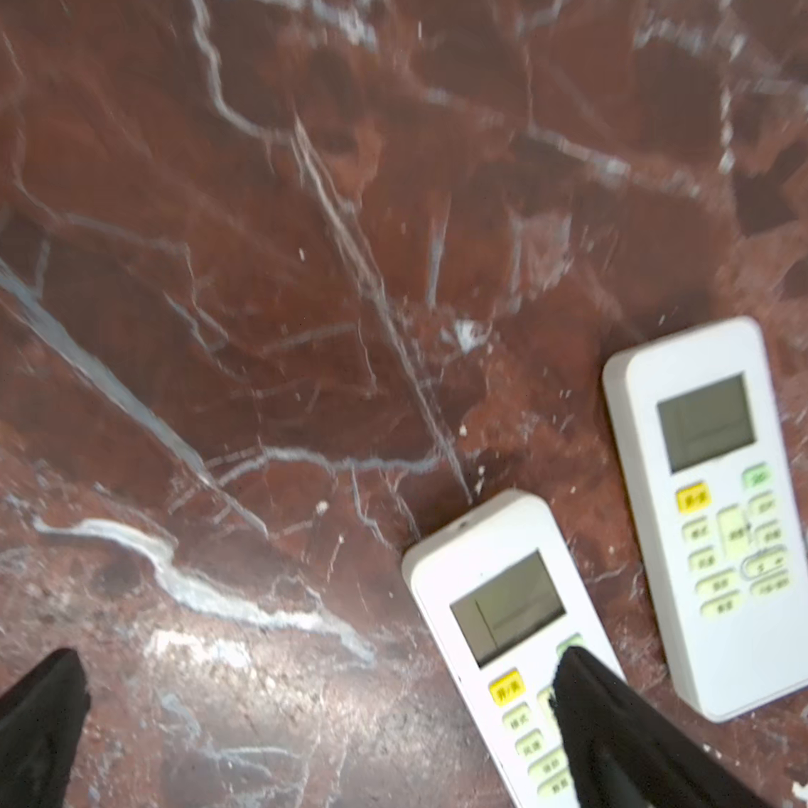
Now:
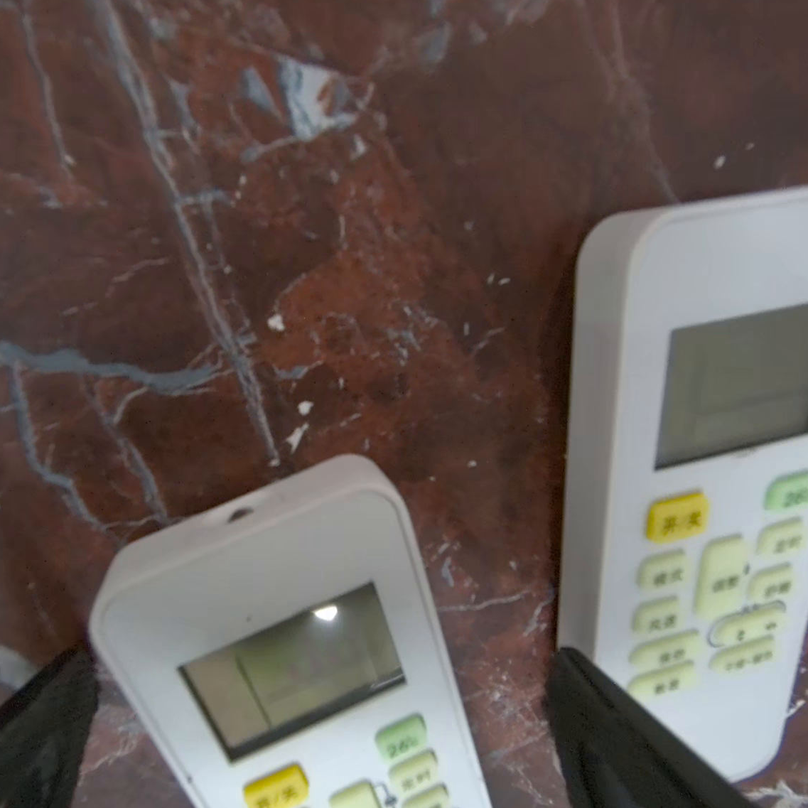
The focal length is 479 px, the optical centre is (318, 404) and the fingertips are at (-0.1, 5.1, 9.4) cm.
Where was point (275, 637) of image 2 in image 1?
[494, 587]
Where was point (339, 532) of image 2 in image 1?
[518, 524]
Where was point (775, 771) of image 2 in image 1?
out of view
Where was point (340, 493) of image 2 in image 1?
[513, 505]
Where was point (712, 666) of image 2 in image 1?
[751, 591]
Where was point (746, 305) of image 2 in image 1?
[691, 385]
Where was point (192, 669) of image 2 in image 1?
[455, 607]
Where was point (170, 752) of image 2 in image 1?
[450, 661]
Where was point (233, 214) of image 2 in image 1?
[440, 386]
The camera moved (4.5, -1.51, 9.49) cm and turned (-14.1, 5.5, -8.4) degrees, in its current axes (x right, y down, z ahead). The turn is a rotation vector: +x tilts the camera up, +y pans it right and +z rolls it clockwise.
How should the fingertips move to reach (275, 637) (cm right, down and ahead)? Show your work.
In image 1: (494, 587)
Lens distortion: small
Without the rotation = (494, 587) rotated by (14.1, -5.5, 8.4) degrees = (417, 476)
Shift in y = 476 - 637 = -161 px
Pixels from centre = 476 - 404 = 72 px
Depth = (focal length * move down - pixels from centre * move ahead) / shift = (479 * (-1.51) - 72 * 9.49) / (-161) = (-723.29 - 683.28) / (-161) = -1406.57 / (-161) = 8.7 cm
Right of the camera ≈ -0.8 cm
Down from the camera ≈ 4.0 cm
From the fingertips = (right, down, depth) - fingertips = (-0.8, 4.0, 8.7) - (-0.1, 5.1, 9.4) = (-0.7, -1.1, -0.7) cm
Between the fingers? maybe
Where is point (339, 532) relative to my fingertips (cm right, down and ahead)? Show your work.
In image 1: (518, 524)
Lens distortion: small
Without the rotation = (518, 524) rotated by (14.1, -5.5, 8.4) degrees = (450, 425)
Shift in x = 450 - 339 = 111 px
Pixels from centre = 450 - 318 = 132 px
Depth = (focal length * move right - pixels from centre * move ahead) / shift = (479 * 4.5 - 132 * 9.49) / 111 = (2155.5 - 1252.68) / 111 = 902.82 / 111 = 8.1 cm
Right of the camera ≈ 0.4 cm
Down from the camera ≈ 2.0 cm
From the fingertips = (right, down, depth) - fingertips = (0.4, 2.0, 8.1) - (-0.1, 5.1, 9.4) = (0.5, -3.1, -1.3) cm
Between the fingers? no
